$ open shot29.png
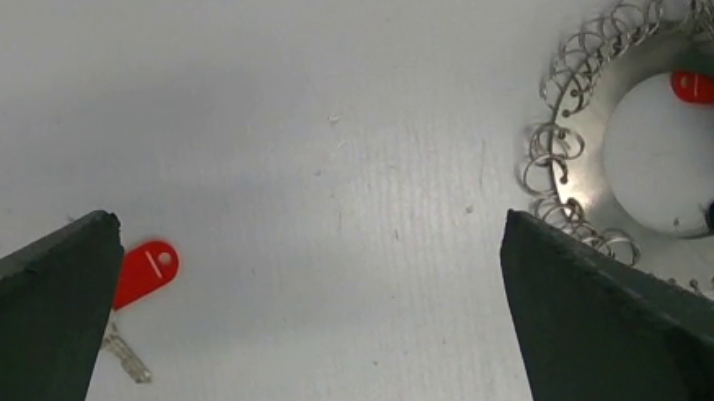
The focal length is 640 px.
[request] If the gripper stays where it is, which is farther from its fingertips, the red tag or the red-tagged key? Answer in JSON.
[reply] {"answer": "red-tagged key"}
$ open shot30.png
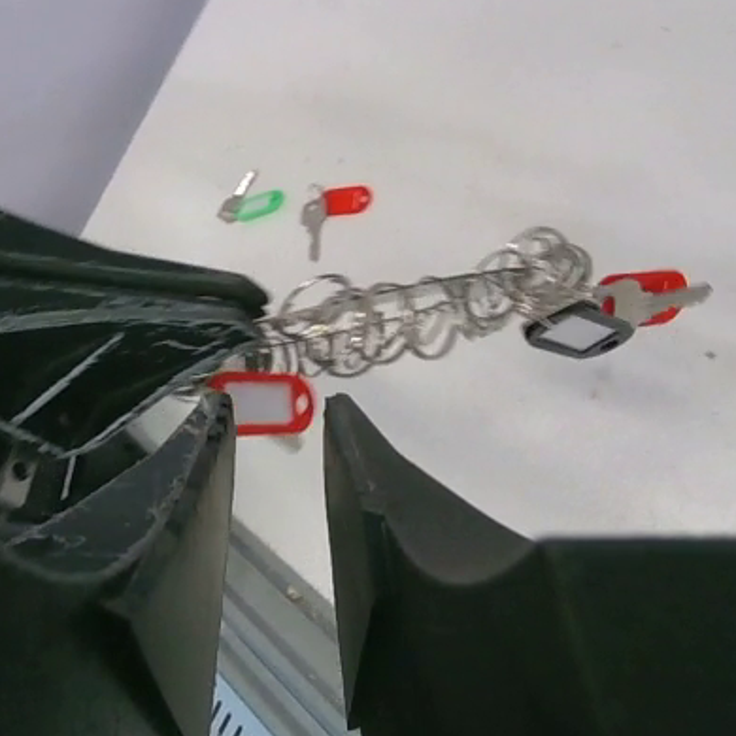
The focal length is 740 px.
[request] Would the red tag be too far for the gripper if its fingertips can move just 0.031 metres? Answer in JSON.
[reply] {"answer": true}
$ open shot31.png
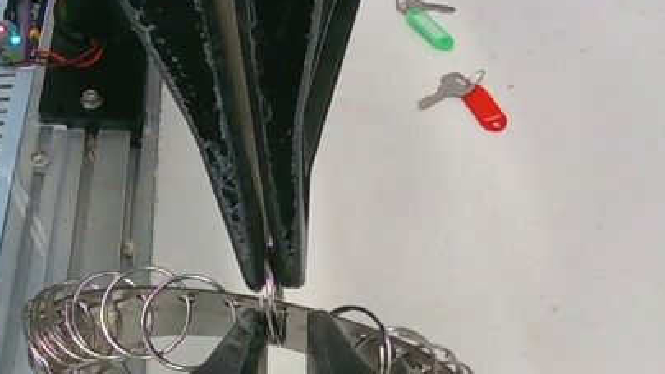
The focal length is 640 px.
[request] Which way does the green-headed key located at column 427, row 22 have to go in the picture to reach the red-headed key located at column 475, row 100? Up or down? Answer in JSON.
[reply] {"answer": "down"}
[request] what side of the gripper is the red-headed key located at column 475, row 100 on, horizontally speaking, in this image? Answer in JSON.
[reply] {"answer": "right"}
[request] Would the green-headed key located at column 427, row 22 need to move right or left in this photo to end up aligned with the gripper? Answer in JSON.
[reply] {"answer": "left"}
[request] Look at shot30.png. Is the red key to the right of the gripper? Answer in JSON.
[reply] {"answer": true}
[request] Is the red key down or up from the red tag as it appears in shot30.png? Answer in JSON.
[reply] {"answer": "up"}
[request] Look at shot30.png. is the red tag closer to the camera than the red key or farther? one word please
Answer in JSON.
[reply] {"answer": "closer"}
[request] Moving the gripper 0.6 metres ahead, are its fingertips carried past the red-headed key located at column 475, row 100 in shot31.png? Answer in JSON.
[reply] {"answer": true}
